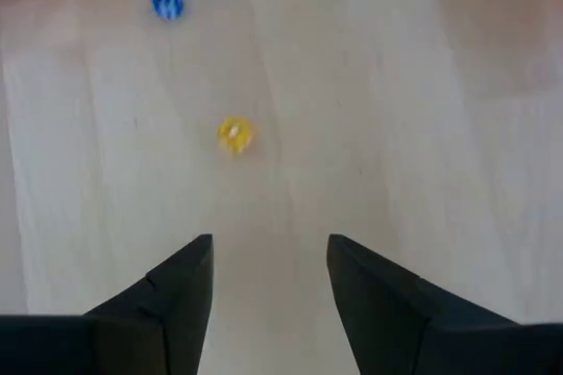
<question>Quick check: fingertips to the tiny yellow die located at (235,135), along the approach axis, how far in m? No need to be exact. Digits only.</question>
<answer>0.08</answer>
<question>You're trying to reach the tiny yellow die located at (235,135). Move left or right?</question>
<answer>left</answer>
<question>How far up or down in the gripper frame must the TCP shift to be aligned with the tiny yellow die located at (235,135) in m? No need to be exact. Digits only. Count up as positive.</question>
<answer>+0.02</answer>
